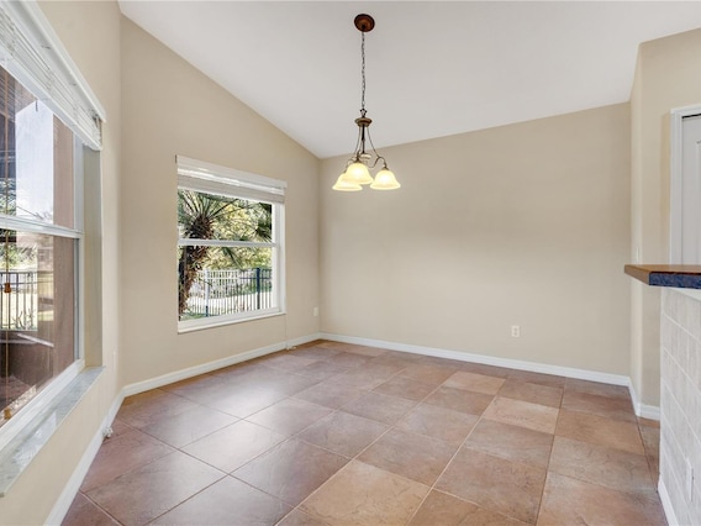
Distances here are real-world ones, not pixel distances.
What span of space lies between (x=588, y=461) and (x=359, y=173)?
2269 mm

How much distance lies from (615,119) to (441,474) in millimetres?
3310

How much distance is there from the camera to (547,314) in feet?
11.6

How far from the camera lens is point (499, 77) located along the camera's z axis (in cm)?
304

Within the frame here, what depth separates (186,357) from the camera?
366 cm

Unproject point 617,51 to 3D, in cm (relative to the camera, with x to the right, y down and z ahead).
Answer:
(197, -156, 259)

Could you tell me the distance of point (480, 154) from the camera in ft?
12.7

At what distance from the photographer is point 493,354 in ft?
12.7

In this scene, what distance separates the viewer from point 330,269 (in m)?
5.12

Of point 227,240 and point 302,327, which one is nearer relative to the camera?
point 227,240

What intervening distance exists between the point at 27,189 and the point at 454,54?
2.90 metres

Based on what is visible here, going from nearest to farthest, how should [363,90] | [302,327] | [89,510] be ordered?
[89,510] < [363,90] < [302,327]

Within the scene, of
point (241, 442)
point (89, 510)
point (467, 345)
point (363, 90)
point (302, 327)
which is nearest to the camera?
point (89, 510)

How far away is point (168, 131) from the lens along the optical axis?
3468mm

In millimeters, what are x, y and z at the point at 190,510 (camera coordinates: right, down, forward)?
(-755, 1176, 1769)

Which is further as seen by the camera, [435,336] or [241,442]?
[435,336]

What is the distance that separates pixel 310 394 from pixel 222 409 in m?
0.71

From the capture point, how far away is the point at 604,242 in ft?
10.6

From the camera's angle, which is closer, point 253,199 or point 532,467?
point 532,467

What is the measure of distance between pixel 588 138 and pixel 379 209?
7.64 feet

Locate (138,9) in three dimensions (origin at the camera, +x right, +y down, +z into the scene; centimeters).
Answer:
(-171, -206, 305)

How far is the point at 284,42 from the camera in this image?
3.09 m

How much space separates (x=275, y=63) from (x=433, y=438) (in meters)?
3.39
